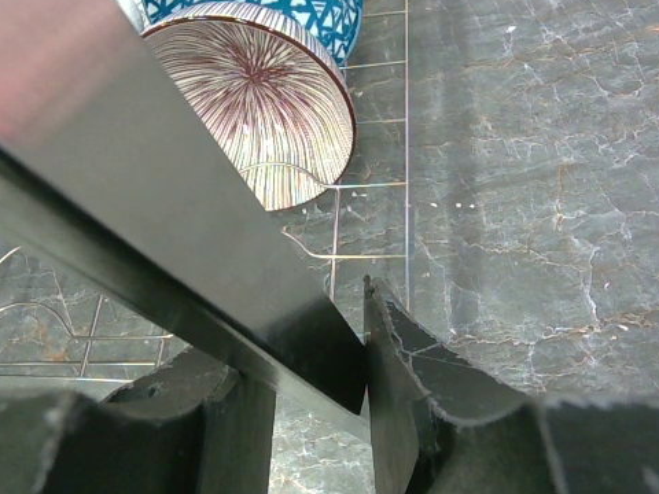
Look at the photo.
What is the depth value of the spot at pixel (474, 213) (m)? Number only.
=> 0.296
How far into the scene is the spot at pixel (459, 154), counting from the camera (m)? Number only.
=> 0.313
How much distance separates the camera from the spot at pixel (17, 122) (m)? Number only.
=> 0.044
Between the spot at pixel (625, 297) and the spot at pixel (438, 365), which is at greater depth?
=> spot at pixel (625, 297)
